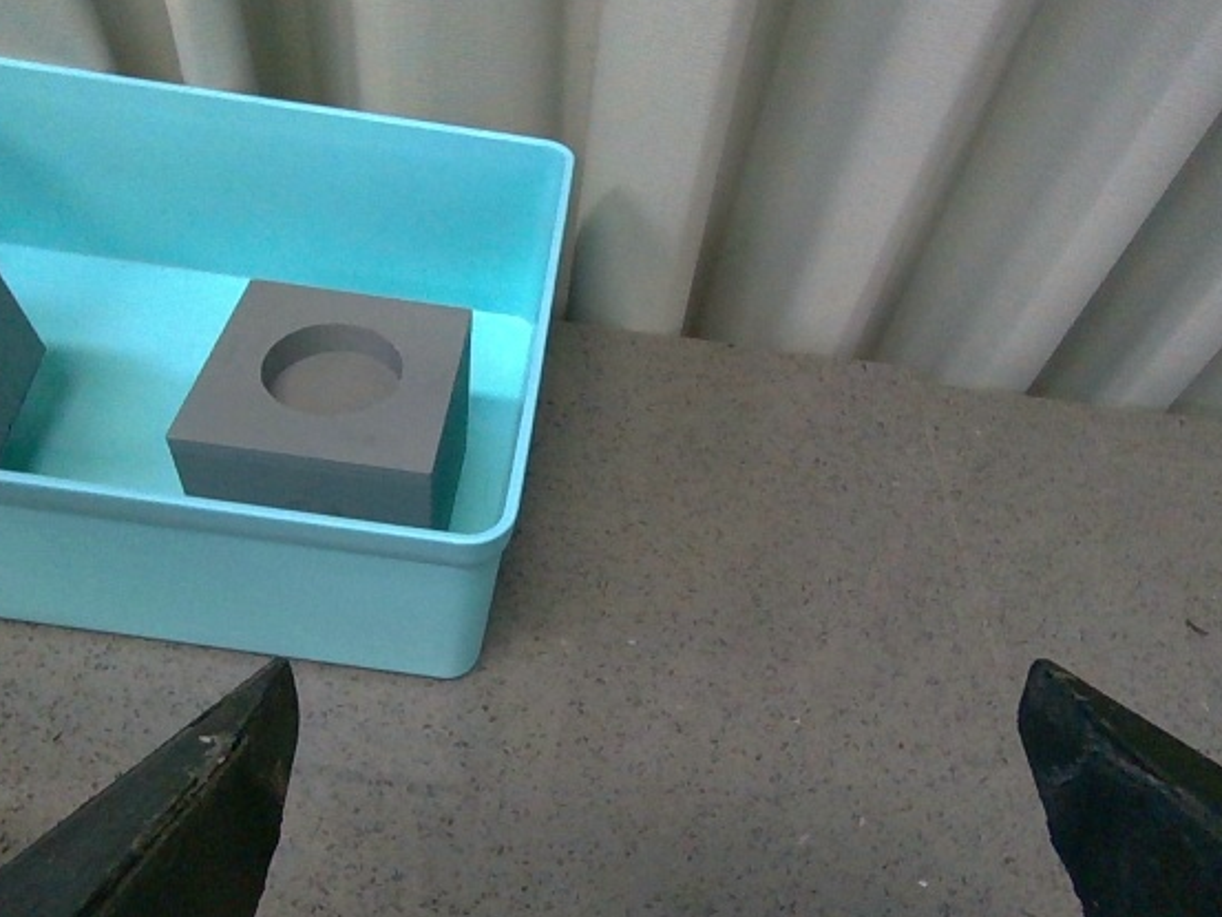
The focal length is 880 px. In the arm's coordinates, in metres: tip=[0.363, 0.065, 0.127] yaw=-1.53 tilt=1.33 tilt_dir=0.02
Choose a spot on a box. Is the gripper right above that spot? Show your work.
Box: pixel (213, 575)
Where the gripper would land: below the picture
Offset right in the picture ~ -0.111 m
Offset up in the picture ~ 0.124 m
Picture right, in the arm's axes = (cos(yaw), sin(yaw)) = (cos(-1.53), sin(-1.53)) = (0.041, -0.999)
Picture up, in the arm's axes = (-sin(yaw), cos(yaw)) = (0.999, 0.041)
Move = offset right * picture right + offset up * picture up = -0.111 * (0.041, -0.999) + 0.124 * (0.999, 0.041) = (0.119, 0.116) m
New position = tip + move = (0.363, 0.065) + (0.119, 0.116) = (0.482, 0.181) m
Length of the move = sqrt(0.119**2 + 0.116**2) = 0.166 m
Lined up (within 0.02 m)? 0.166 >= 0.02, so no
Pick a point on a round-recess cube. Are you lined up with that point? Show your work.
Round-recess cube: pixel (321, 401)
Where the gripper would land: below the picture
Offset right in the picture ~ -0.090 m
Offset up in the picture ~ 0.198 m
Picture right, in the arm's axes = (cos(yaw), sin(yaw)) = (cos(-1.53), sin(-1.53)) = (0.041, -0.999)
Picture up, in the arm's axes = (-sin(yaw), cos(yaw)) = (0.999, 0.041)
Move = offset right * picture right + offset up * picture up = -0.090 * (0.041, -0.999) + 0.198 * (0.999, 0.041) = (0.194, 0.098) m
New position = tip + move = (0.363, 0.065) + (0.194, 0.098) = (0.557, 0.163) m
Length of the move = sqrt(0.194**2 + 0.098**2) = 0.217 m
Lined up (within 0.02 m)? 0.217 >= 0.02, so no
